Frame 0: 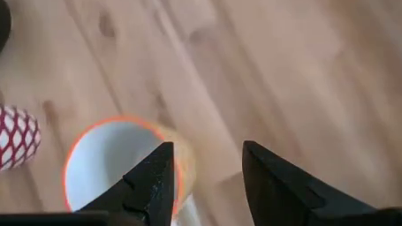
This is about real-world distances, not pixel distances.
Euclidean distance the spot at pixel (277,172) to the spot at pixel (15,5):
389 millimetres.
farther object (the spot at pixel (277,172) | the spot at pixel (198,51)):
The spot at pixel (198,51).
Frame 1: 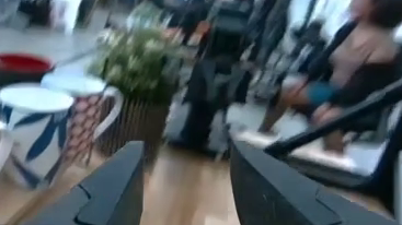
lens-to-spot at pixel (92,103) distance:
455 millimetres.
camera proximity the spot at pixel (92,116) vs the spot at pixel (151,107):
The spot at pixel (92,116).
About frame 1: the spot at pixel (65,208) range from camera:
64 millimetres.
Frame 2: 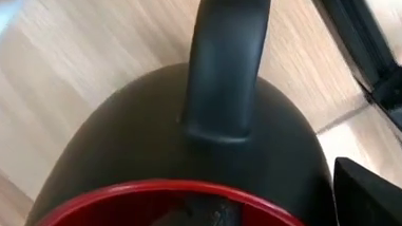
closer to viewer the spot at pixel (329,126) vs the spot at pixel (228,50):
The spot at pixel (228,50).
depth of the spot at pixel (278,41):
168 millimetres.
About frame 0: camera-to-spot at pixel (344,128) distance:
262 millimetres.
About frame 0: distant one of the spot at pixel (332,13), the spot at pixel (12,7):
The spot at pixel (12,7).
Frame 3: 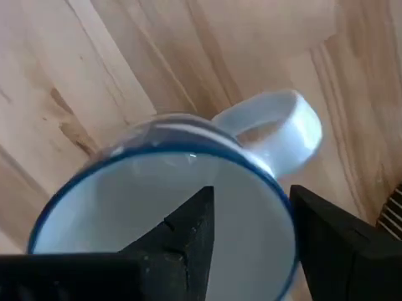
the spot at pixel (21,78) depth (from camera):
167 millimetres.
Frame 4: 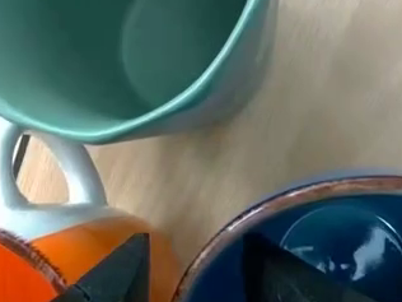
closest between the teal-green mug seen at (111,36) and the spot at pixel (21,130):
The spot at pixel (21,130).
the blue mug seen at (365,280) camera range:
162 millimetres.
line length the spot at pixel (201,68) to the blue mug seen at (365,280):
110 millimetres.
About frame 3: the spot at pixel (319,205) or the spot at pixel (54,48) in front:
The spot at pixel (319,205).
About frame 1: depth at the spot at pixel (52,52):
3784 millimetres.
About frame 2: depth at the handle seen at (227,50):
86 millimetres.
